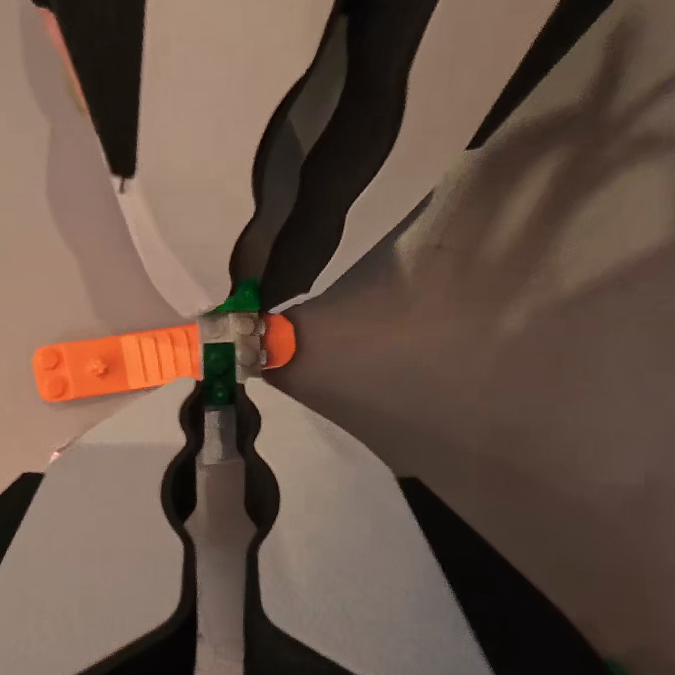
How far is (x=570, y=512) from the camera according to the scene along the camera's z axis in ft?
0.579

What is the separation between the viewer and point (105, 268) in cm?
15.4

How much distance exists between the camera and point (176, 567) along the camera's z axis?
71mm

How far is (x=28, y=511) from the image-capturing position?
76 millimetres

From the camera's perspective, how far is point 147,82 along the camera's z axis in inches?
3.07

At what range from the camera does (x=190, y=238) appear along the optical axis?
0.340 feet

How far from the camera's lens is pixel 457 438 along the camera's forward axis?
0.561ft
